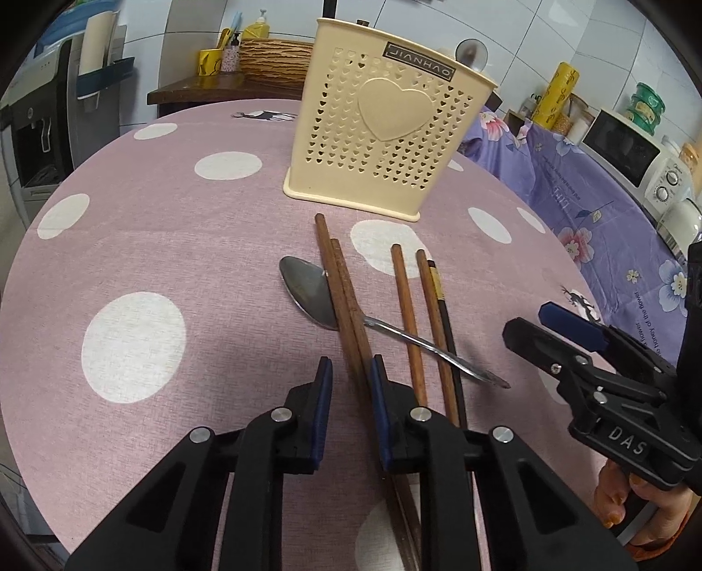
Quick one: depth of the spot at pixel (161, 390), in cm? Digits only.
9.9
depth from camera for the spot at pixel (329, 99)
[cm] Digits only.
15.2
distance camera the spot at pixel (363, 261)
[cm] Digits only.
19.2
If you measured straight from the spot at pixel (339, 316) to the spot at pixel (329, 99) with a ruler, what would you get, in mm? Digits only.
149
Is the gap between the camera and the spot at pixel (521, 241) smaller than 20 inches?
Yes
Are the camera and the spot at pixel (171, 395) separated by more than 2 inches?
Yes
